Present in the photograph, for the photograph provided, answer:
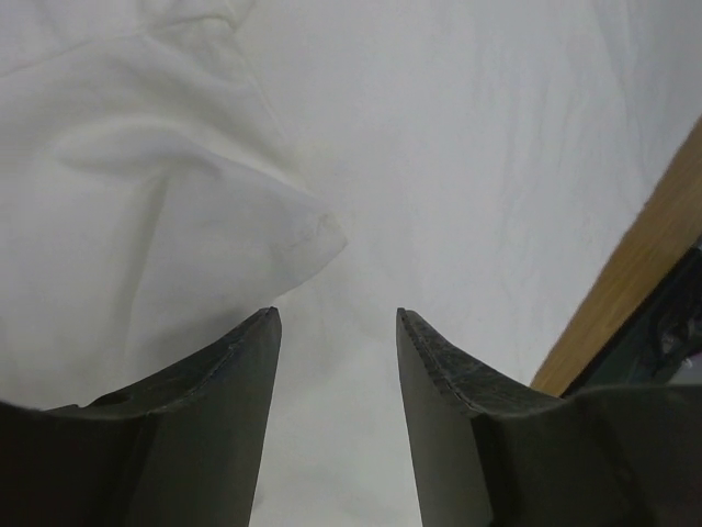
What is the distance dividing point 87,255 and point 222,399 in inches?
3.51

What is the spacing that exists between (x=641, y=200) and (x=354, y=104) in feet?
0.942

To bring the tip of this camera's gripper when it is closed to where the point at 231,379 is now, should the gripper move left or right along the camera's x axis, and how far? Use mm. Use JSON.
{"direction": "left", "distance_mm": 21}

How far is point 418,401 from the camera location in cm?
10.3

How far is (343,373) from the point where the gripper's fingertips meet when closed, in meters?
0.078

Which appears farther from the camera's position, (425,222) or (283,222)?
(425,222)

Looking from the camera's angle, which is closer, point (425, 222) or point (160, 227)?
point (160, 227)

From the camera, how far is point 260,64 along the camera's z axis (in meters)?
0.160

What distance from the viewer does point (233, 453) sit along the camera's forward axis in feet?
0.309

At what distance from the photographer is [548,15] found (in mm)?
238

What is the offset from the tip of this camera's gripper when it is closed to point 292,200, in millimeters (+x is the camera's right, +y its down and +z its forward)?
(-20, -45, 30)

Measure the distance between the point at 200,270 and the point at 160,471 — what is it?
11.3 centimetres

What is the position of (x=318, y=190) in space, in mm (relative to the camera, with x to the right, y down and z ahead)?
(-15, -34, 186)

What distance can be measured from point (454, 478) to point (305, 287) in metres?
0.134

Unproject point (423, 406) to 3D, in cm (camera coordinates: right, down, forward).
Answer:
(1.6, 3.1, 9.6)

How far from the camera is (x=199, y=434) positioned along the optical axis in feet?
0.243

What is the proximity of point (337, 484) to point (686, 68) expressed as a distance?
40.2 centimetres

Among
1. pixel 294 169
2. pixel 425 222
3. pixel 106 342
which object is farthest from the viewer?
pixel 425 222

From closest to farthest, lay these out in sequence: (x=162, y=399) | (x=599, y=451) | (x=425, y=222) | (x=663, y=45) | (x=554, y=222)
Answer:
1. (x=599, y=451)
2. (x=162, y=399)
3. (x=425, y=222)
4. (x=554, y=222)
5. (x=663, y=45)

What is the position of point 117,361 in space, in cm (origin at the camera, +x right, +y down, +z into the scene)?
(-8.7, 3.4, 15.6)

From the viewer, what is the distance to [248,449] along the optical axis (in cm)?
10.7

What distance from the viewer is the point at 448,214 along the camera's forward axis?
0.760 feet

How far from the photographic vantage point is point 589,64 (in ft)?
0.880

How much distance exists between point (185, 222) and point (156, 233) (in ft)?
0.036

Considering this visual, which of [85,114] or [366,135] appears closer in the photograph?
[85,114]

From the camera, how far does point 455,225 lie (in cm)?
23.7

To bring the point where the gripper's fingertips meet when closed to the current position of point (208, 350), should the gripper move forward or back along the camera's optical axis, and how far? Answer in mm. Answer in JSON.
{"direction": "back", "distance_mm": 46}
